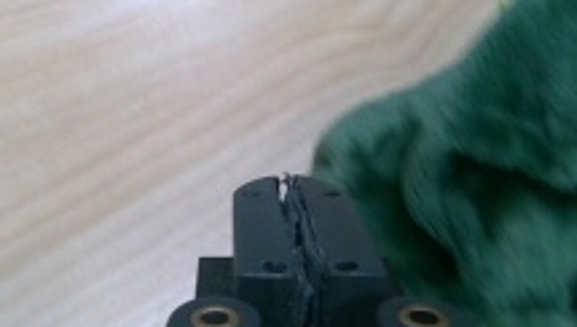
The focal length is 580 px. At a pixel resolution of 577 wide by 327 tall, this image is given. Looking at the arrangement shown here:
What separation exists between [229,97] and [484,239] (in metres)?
0.125

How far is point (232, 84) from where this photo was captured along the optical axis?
24.4 centimetres

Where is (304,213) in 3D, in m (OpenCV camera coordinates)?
(0.002, 0.008, 0.090)

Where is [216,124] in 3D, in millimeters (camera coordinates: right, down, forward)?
(-29, -15, 231)

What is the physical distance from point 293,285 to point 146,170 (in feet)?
0.494

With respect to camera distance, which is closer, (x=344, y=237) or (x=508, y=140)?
(x=344, y=237)

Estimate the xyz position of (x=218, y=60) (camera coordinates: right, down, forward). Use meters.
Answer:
(-0.030, -0.044, 0.250)

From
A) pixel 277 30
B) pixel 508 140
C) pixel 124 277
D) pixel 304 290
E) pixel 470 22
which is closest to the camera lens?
pixel 304 290

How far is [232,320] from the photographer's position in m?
0.068

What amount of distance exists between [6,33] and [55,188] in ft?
0.270

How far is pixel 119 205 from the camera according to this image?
20.5 cm

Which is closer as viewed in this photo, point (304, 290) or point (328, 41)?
point (304, 290)

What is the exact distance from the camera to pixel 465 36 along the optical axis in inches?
11.01

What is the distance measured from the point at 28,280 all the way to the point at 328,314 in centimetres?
14.5

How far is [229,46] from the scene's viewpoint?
0.255m

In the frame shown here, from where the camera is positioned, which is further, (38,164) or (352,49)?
(352,49)

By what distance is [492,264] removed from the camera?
14.7 centimetres

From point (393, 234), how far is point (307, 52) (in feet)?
0.401

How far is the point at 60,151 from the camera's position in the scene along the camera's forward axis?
0.213 meters

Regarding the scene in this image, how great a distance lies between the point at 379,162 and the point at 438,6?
0.147 meters

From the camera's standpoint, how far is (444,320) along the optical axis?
69 millimetres

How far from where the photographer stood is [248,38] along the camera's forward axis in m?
0.259

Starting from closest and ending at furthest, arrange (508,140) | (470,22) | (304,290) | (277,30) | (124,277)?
(304,290) → (508,140) → (124,277) → (277,30) → (470,22)
